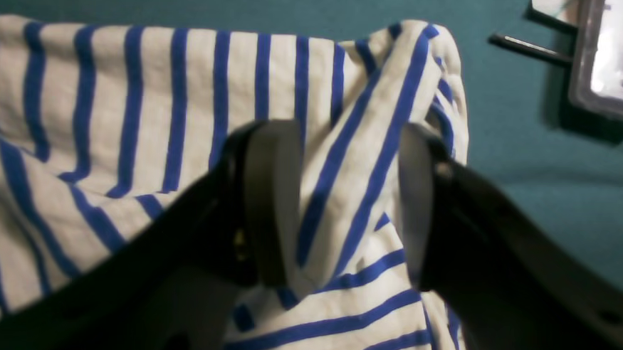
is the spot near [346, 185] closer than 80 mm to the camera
no
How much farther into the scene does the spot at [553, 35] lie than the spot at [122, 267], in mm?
roughly 133 mm
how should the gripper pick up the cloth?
pinch a raised fold gently between the fingers and lift it slowly so it doesn't slip.
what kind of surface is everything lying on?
it's all on a plain, dark teal surface.
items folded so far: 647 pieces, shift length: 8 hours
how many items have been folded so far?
647 pieces have been folded so far.
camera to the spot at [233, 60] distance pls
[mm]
roughly 180 mm
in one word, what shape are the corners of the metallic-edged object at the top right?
rounded
